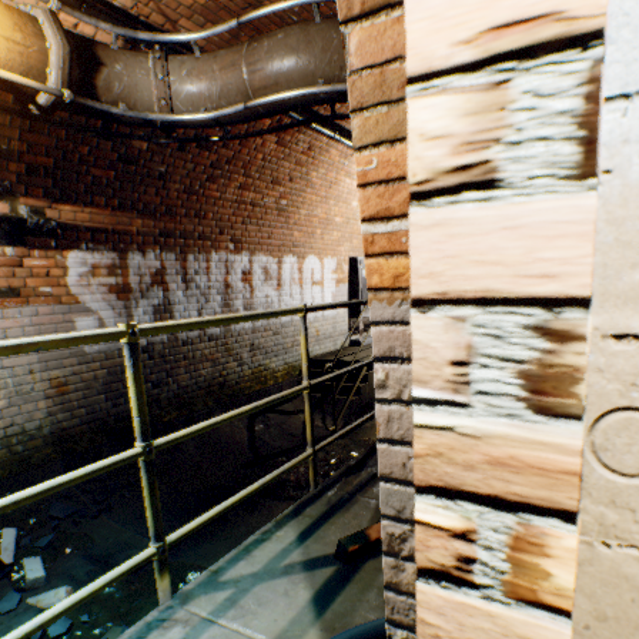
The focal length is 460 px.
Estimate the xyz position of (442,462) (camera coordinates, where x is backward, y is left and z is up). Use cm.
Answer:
(-51, -14, -17)

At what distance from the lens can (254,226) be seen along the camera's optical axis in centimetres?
731

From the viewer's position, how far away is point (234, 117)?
3.56 m

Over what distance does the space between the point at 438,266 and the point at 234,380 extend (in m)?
6.77

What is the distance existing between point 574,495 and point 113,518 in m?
4.92

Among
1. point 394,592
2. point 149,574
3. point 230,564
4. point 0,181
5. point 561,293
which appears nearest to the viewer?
point 561,293

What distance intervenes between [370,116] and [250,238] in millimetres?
6458

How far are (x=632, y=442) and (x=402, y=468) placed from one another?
1.54 feet

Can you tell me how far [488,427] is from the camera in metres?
0.48

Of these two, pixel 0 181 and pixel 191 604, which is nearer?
pixel 191 604

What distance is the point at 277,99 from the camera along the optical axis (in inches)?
124

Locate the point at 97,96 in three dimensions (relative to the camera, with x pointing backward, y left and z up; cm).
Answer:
(-330, 144, 144)

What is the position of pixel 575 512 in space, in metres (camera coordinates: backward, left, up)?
(-0.44, -0.27, -0.20)

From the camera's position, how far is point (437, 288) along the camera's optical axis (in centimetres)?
50

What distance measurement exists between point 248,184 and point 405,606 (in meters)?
6.50

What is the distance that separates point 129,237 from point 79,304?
98 centimetres

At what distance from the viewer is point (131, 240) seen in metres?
5.55

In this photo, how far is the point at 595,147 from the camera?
0.41 meters

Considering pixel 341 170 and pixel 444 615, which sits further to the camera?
pixel 341 170

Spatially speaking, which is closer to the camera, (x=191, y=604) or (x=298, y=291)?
(x=191, y=604)

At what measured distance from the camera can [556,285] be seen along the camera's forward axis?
435 millimetres

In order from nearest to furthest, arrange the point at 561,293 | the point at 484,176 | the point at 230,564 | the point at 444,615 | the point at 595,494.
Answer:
1. the point at 561,293
2. the point at 484,176
3. the point at 444,615
4. the point at 595,494
5. the point at 230,564

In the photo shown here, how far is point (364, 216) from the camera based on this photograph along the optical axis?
39.3 inches
